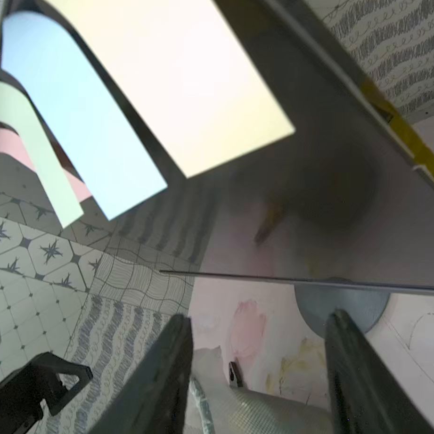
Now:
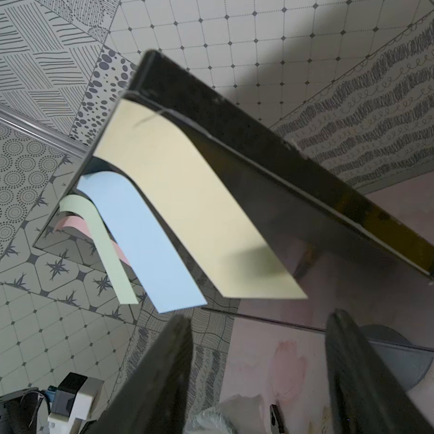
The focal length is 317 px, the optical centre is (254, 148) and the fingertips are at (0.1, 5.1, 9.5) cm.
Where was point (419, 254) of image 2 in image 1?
[405, 136]
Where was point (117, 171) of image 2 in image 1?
[50, 14]
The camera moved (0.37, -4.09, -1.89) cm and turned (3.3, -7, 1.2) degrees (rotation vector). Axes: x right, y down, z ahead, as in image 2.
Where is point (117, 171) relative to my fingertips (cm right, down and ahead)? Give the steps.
In image 1: (50, 14)
Lens distortion: small
Without the rotation = (50, 14) rotated by (-3.3, 7, -1.2) degrees = (102, 47)
Parallax in y = 47 - 171 = -124 px
Pixels from centre = 47 - 148 = -101 px
Depth = (focal length × move down - pixels from centre × move ahead) / parallax = (317 × (-4.09) - (-101) × (-1.89)) / (-124) = (-1296.53 - 190.89) / (-124) = -1487.42 / (-124) = 12.0 cm
Right of the camera = (x - centre x) × depth / focal length = (117 - 254) × 12.0 / 317 = -5.2 cm
Down from the camera = (y - centre y) × depth / focal length = (171 - 148) × 12.0 / 317 = 0.9 cm
From the fingertips = (right, down, depth) - fingertips = (-5.2, 0.9, 12.0) - (0.1, 5.1, 9.5) = (-5.3, -4.2, 2.5) cm
Between the fingers? no
